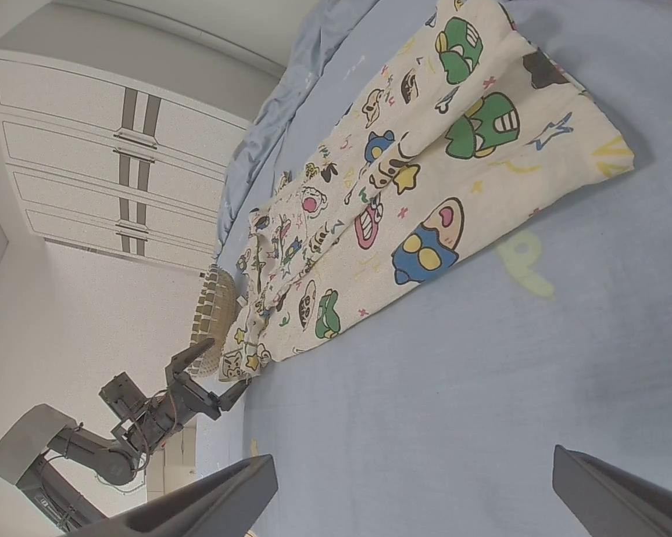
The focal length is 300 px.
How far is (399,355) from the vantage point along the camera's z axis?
18.3cm

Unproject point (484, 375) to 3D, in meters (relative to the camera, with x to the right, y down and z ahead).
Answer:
(0.070, 0.051, 0.126)

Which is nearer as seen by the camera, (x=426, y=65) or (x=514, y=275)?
(x=514, y=275)

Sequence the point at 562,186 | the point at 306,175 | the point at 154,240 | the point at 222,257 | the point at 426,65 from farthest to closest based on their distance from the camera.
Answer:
the point at 154,240
the point at 222,257
the point at 306,175
the point at 426,65
the point at 562,186

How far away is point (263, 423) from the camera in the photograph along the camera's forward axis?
38.1 centimetres

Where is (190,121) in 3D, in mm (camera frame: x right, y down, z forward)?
(-714, -704, 1370)

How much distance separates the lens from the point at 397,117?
0.811 feet

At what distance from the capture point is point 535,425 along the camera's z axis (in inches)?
3.75

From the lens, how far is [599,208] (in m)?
0.096

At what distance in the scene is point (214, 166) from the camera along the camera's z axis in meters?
1.623

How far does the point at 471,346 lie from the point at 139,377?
3049 mm

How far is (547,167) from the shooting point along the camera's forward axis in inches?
4.46

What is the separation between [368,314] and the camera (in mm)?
217

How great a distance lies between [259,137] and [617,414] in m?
1.018

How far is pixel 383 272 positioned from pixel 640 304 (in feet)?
0.486

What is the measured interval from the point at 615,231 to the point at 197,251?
249.1 centimetres

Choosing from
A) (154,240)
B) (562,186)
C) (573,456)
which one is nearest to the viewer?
(573,456)

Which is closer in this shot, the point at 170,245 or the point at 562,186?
the point at 562,186

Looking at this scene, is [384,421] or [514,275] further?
[384,421]

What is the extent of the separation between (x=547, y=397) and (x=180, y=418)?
18.62 inches

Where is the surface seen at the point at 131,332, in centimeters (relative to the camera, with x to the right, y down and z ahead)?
(-178.1, 48.6, 237.8)

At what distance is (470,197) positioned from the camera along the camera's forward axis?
14.4 centimetres

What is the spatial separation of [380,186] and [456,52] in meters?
0.112
